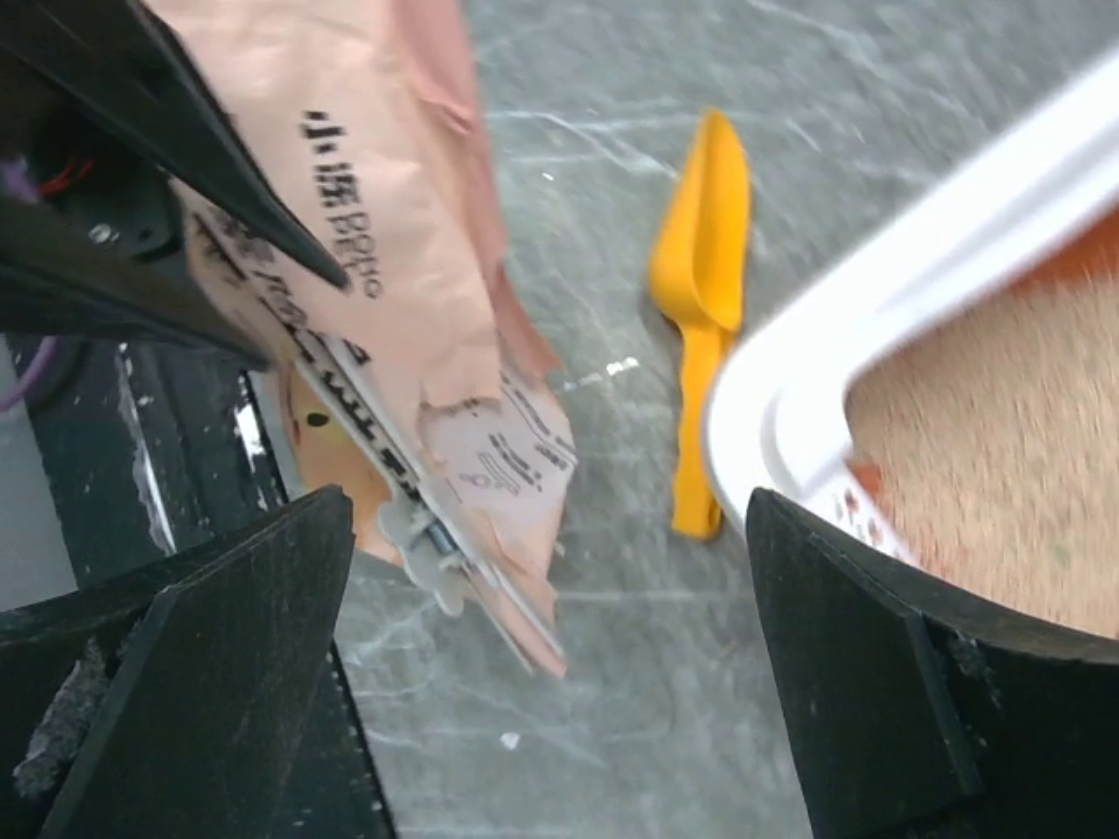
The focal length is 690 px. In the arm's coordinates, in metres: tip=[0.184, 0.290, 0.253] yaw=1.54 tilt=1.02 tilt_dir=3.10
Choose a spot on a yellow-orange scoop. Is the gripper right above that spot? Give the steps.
Yellow-orange scoop: pixel (696, 280)
Going straight down, the gripper lands at: (558, 508)
Offset right in the image ≈ 0.069 m
Offset up in the image ≈ 0.117 m
Image right, in the arm's axes = (cos(yaw), sin(yaw)) = (cos(1.54), sin(1.54)) = (0.031, 1.000)
Image up, in the arm's axes = (-sin(yaw), cos(yaw)) = (-1.000, 0.031)
Move = offset right × image right + offset up × image up = 0.069 × (0.031, 1.000) + 0.117 × (-1.000, 0.031) = (-0.115, 0.073) m
Target = tip + move = (0.184, 0.290) + (-0.115, 0.073) = (0.069, 0.363) m
Length of the move = √((-0.115)² + 0.073²) = 0.136 m
Lined up (within 0.02 m)? 0.136 ≥ 0.02, so no
